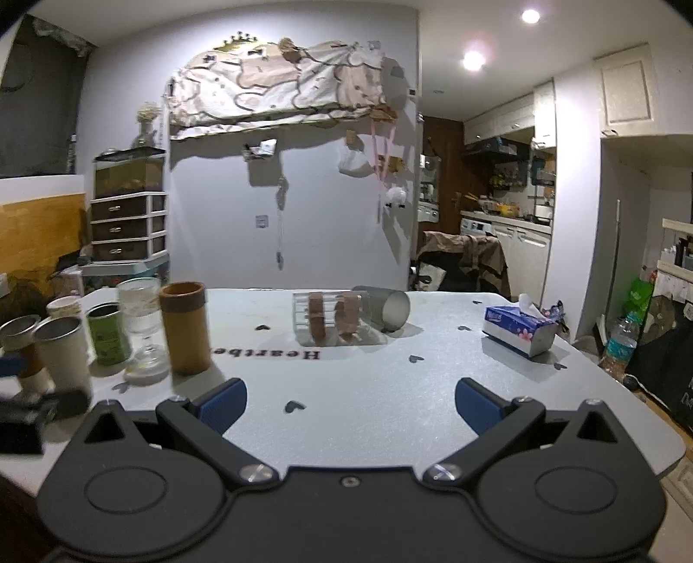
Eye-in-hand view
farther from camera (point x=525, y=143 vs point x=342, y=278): Point x=525, y=143.
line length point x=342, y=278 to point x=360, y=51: 1.03 metres.
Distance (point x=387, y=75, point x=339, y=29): 0.33 metres.
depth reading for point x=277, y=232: 1.35 metres.
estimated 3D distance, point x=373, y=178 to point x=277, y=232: 0.47 metres.
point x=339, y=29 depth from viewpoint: 1.07 metres.
